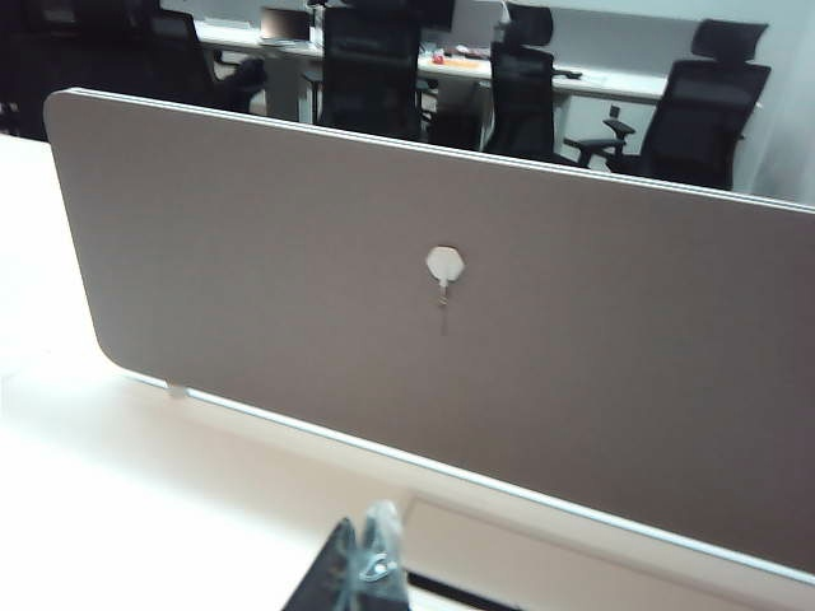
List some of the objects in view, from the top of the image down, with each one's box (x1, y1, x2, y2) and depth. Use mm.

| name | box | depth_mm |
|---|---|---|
| black office chair | [10, 0, 265, 140] | 2036 |
| gray desk divider panel | [548, 3, 699, 76] | 3264 |
| black office chair | [320, 8, 420, 140] | 2739 |
| laptop | [261, 8, 309, 46] | 3257 |
| black office chair | [565, 20, 770, 190] | 2420 |
| white desk | [196, 20, 667, 121] | 3271 |
| black office chair | [484, 42, 576, 165] | 2442 |
| gray desk divider panel | [47, 92, 815, 572] | 463 |
| white desk | [0, 136, 815, 611] | 569 |
| white hexagonal hook | [427, 246, 465, 290] | 484 |

